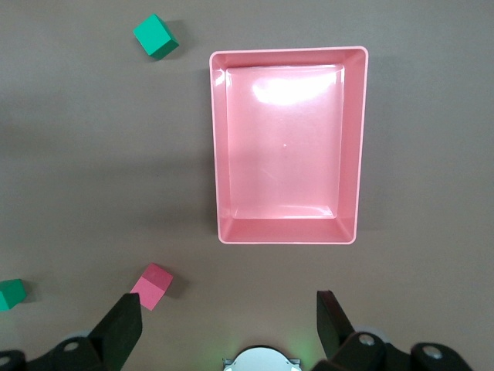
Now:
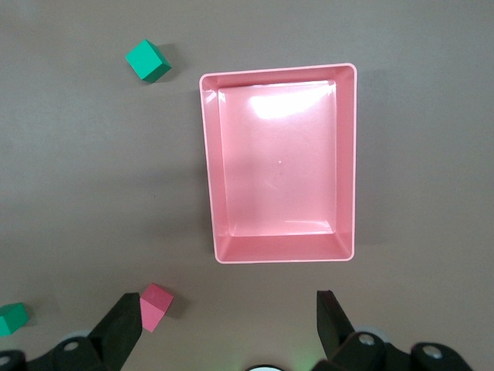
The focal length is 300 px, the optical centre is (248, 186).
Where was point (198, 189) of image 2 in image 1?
[202, 170]
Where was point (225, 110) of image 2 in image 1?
[232, 90]
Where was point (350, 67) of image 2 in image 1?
[362, 50]
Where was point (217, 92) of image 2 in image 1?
[225, 72]
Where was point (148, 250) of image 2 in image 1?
[149, 230]
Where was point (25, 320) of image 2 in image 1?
[23, 296]
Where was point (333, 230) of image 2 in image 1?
[334, 215]
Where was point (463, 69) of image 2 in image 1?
[472, 59]
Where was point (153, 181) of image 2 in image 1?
[156, 160]
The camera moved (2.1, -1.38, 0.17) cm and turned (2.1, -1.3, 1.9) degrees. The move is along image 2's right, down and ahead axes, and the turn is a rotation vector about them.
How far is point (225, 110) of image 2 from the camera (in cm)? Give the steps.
In image 1: (232, 90)
Lens distortion: small
Without the rotation = (232, 90) rotated by (-2.1, 1.3, -1.9) degrees = (236, 103)
Parallax in x = 236 − 225 = 11 px
Pixels from centre = 236 − 248 = -12 px
Depth = (focal length × move right − pixels from centre × move ahead) / parallax = (300 × 2.1 − (-12) × 0.17) / 11 = (630 − (-2.04)) / 11 = 632.04 / 11 = 57.5 cm
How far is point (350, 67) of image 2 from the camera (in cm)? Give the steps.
In image 1: (362, 50)
Lens distortion: small
Without the rotation = (362, 50) rotated by (-2.1, 1.3, -1.9) degrees = (364, 58)
Parallax in x = 364 − 350 = 14 px
Pixels from centre = 364 − 248 = 116 px
Depth = (focal length × move right − pixels from centre × move ahead) / parallax = (300 × 2.1 − 116 × 0.17) / 14 = (630 − 19.72) / 14 = 610.28 / 14 = 43.6 cm
